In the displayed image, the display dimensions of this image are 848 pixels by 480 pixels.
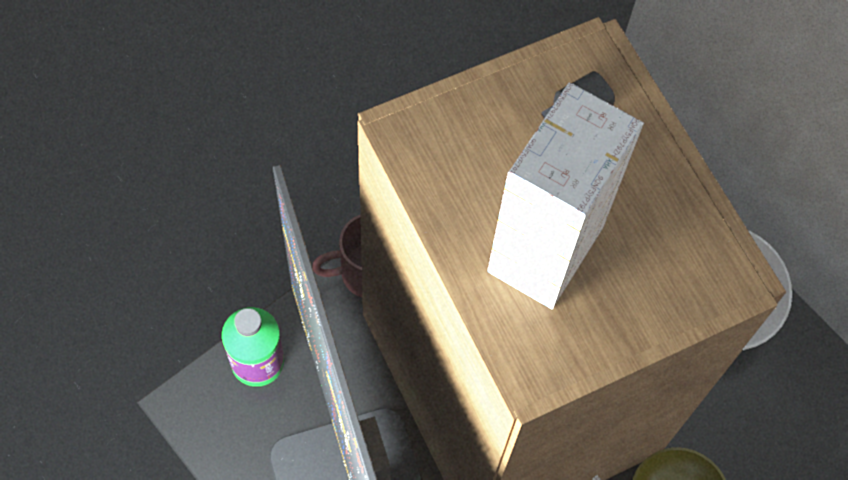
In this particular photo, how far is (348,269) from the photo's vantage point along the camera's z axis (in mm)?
1618

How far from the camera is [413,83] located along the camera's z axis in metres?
2.837

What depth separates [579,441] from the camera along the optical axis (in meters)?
1.285

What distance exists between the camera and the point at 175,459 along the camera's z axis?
8.163 ft

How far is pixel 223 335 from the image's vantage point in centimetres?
154.4

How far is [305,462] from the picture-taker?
1580 millimetres

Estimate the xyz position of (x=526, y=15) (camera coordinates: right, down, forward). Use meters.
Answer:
(0.228, -0.500, 2.917)

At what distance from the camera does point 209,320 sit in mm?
2603

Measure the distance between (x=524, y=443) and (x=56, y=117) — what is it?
187.8 centimetres

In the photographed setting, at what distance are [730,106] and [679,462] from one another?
19.07 inches

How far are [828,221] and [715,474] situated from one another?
38.5 cm

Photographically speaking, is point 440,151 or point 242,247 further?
point 242,247

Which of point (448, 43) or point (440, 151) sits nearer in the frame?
point (440, 151)

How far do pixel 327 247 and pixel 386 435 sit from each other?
111.1 centimetres

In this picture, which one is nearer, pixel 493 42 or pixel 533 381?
pixel 533 381

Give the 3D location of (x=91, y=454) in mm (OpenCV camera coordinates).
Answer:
(-632, 408, 2487)

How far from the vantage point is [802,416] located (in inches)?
64.37
